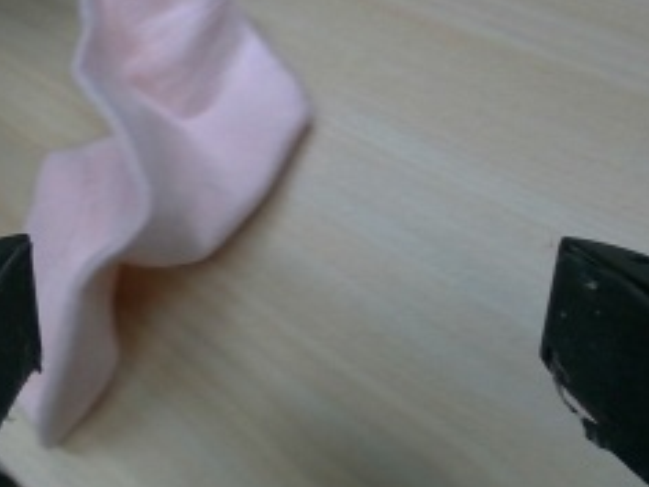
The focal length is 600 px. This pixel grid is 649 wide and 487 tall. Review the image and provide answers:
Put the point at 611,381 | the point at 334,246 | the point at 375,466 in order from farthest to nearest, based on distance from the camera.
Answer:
the point at 334,246 > the point at 375,466 > the point at 611,381

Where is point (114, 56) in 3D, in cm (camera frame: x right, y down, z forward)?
(-7.0, -6.2, 18.8)

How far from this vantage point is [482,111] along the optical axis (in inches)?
7.42

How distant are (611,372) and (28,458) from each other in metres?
0.14

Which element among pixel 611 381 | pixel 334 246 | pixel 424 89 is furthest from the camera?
pixel 424 89

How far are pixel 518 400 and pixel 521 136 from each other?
0.08m

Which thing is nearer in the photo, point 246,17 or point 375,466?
point 375,466

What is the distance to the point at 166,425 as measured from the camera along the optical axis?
15.4 centimetres

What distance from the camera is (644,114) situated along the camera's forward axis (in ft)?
0.60

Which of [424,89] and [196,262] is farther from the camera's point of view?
[424,89]

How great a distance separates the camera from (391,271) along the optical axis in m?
0.17

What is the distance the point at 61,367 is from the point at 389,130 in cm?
11.7

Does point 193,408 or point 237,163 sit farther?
point 237,163

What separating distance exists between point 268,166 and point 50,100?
88 millimetres

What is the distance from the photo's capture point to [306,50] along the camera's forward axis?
0.20 m

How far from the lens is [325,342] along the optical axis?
161mm

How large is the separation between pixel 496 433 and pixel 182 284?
90 millimetres

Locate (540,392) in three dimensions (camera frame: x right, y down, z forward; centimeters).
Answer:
(5.1, 3.6, 15.4)

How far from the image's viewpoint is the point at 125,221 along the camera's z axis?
0.18 meters

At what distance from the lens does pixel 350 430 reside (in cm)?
15.2

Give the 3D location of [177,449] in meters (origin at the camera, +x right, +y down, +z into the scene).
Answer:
(-0.038, 0.053, 0.151)

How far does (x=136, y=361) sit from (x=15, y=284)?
89 millimetres

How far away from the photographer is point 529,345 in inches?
6.25
